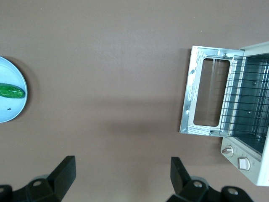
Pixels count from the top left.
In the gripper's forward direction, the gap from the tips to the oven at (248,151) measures 27.9 centimeters.
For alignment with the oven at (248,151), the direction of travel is right.
